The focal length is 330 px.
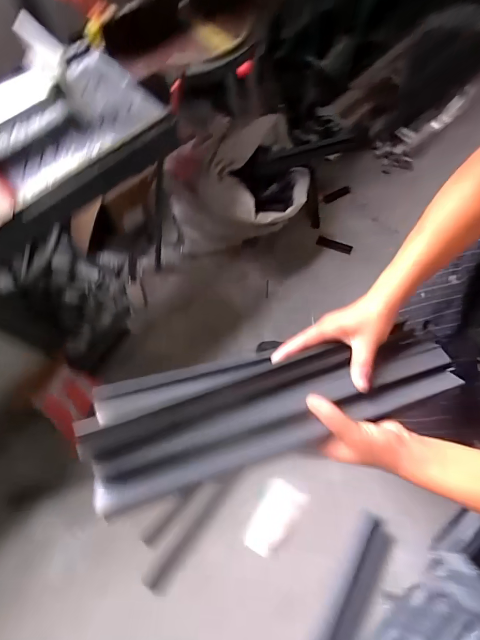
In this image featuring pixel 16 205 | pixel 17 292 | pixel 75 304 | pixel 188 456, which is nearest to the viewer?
pixel 188 456

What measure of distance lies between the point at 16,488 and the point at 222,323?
922mm

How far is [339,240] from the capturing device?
146.0cm

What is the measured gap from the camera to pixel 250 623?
1.016 metres

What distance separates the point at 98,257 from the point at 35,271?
0.234 meters

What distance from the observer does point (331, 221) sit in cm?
150.0

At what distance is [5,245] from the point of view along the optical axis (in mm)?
1093

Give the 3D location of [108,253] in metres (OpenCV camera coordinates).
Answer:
(-0.539, -0.282, 1.295)

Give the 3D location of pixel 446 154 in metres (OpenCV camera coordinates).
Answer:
(0.975, -0.804, 1.619)

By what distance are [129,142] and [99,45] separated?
44.0cm

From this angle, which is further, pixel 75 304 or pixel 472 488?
pixel 75 304

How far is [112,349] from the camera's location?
4.322 feet

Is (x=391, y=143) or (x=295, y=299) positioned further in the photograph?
(x=391, y=143)

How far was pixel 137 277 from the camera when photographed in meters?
1.330

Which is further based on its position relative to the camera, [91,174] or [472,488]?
[91,174]

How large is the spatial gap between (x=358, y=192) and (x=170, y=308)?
1014 mm

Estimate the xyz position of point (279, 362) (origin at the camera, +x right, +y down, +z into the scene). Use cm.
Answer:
(4.9, 5.1, 44.5)

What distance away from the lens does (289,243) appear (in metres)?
1.445

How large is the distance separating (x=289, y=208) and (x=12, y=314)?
1.095m

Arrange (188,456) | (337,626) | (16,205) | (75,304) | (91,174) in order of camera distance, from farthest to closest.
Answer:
(75,304), (337,626), (91,174), (16,205), (188,456)

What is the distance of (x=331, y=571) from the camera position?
1.100 m

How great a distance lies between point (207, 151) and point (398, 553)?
147.2cm

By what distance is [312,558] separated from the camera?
3.640 feet
